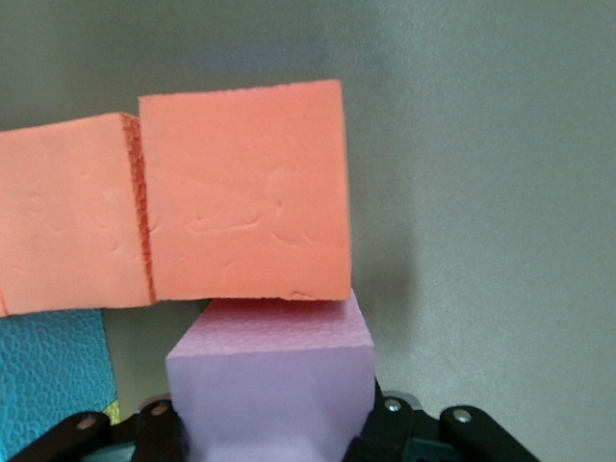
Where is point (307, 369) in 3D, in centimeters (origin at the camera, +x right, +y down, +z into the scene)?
(-0.1, 3.8, 10.4)

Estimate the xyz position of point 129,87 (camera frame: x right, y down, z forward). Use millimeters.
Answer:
(-82, -66, 167)

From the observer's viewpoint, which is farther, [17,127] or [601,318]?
[17,127]

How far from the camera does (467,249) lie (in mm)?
157

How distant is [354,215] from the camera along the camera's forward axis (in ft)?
0.528

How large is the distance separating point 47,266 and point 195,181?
0.176ft

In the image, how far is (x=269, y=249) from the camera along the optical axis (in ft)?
0.346

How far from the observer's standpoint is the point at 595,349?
0.155 metres

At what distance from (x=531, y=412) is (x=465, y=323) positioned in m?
0.049

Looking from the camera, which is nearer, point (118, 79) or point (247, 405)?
point (247, 405)

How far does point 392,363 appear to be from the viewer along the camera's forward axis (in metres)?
0.166

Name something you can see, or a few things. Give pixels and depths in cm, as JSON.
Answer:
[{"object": "pink block", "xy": [271, 383], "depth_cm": 10.4}]

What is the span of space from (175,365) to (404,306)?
9.9cm

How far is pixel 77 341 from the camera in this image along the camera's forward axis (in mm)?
162

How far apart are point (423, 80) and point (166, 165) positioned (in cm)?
10.7

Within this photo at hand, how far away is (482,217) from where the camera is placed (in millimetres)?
155

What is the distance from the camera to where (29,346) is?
0.141 meters

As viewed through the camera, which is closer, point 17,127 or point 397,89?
point 397,89
